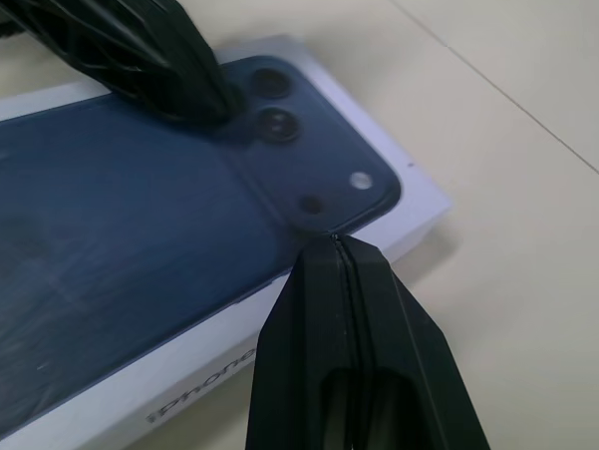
Q: Checking: how far is point x=369, y=61 from my camera right now?
A: ~0.204 meters.
Q: What distance separates point x=82, y=199 from the camera?
A: ~0.100 meters.
Q: I'd like to know which is nearer the camera: point x=62, y=359 or point x=455, y=239.
A: Point x=62, y=359.
